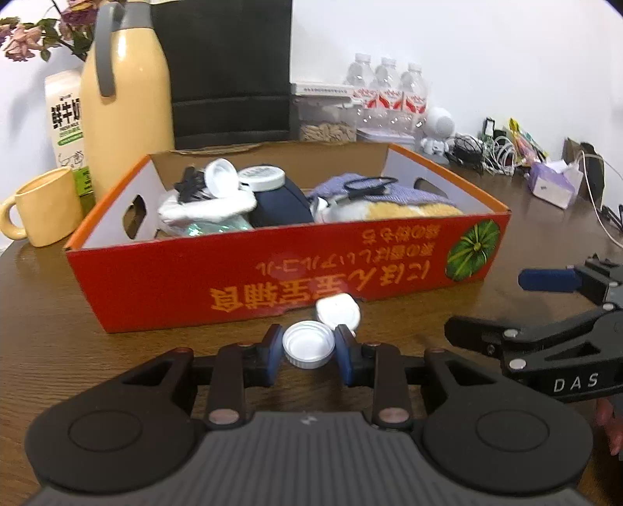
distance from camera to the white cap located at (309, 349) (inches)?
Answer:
roughly 5.7 inches
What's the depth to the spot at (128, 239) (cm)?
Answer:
roughly 20.8 centimetres
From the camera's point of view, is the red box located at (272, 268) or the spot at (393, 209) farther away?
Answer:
the spot at (393, 209)
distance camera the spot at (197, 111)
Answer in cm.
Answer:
roughly 41.8 centimetres
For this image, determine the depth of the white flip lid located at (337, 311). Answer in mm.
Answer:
roughly 182 millimetres
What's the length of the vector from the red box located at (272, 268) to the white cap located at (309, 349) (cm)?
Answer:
roughly 5.1 centimetres
